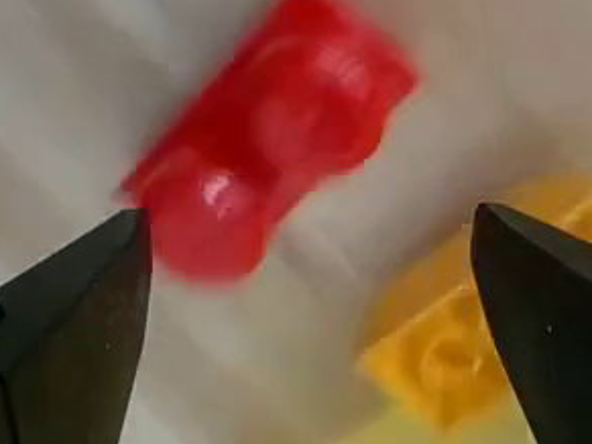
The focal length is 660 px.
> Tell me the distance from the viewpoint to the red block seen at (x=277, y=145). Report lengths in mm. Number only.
131
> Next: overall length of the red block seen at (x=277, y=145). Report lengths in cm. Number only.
6.9
